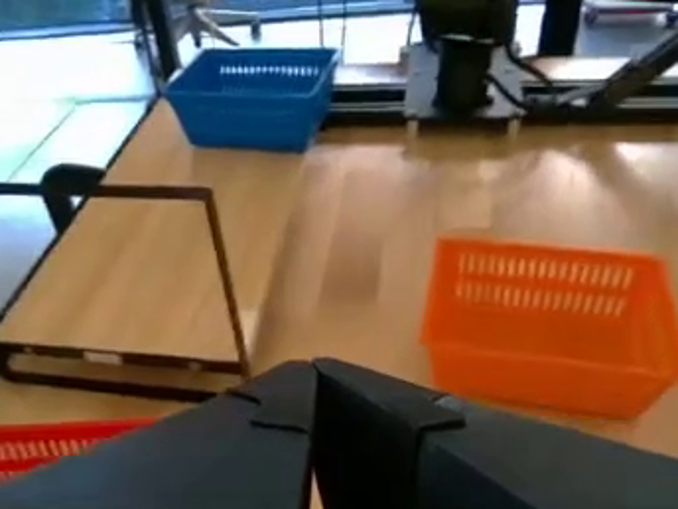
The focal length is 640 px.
Query: Is pixel (x=290, y=164) more than 50 cm from where the picture was taken? Answer yes or no.
Result: yes
Query: From where this photo was taken, how far away is pixel (x=379, y=208)? Tell me briefly.
Result: Pixel (x=379, y=208) sits 66.5 cm from the camera.
Query: Work out how far pixel (x=379, y=208) is from pixel (x=247, y=8). Tell me briefly.
Result: The direct distance between pixel (x=379, y=208) and pixel (x=247, y=8) works out to 308.0 cm.
Query: Tell me which of pixel (x=483, y=362) and pixel (x=588, y=123) sits nearer to the lens. Tell me briefly.
Result: Comparing how far pixel (x=483, y=362) and pixel (x=588, y=123) are from the camera, the nearer is pixel (x=483, y=362).
Query: Camera-to-pixel (x=247, y=8) range? Tell me briefly.
Result: Looking through the camera, pixel (x=247, y=8) is about 341.9 cm away.
